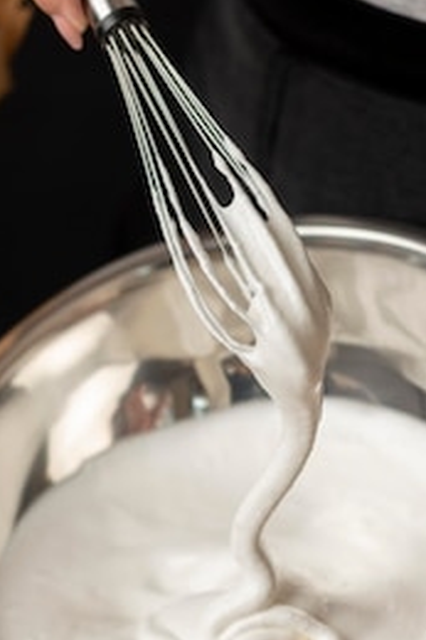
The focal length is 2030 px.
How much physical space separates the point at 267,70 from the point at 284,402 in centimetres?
34

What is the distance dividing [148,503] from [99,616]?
0.10 m

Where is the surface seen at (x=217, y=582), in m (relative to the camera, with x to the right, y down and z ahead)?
(0.00, 0.14, 1.11)

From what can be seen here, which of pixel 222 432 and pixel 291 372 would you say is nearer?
pixel 291 372

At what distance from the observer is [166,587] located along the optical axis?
1118mm

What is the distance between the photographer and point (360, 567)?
111 cm

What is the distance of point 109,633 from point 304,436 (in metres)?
0.16

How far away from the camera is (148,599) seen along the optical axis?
111cm

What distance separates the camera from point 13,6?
140cm

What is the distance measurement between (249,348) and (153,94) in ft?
0.47

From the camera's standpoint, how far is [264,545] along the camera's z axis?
1.13 m

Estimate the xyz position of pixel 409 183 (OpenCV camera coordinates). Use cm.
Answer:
(12, -8, 125)

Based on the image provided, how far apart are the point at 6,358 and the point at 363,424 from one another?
8.9 inches

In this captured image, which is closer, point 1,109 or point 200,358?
point 200,358

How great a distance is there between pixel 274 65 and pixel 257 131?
48 millimetres

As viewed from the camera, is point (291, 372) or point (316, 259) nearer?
point (291, 372)

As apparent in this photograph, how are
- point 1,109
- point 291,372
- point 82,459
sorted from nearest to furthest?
1. point 291,372
2. point 82,459
3. point 1,109

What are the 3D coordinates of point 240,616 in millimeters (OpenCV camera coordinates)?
(14, 155, 1054)

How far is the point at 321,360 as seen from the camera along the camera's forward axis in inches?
40.5

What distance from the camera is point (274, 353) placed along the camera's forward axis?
101 centimetres

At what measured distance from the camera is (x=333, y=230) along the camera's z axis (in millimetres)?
1249

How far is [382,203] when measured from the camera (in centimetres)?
127

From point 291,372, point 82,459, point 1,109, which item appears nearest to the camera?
point 291,372
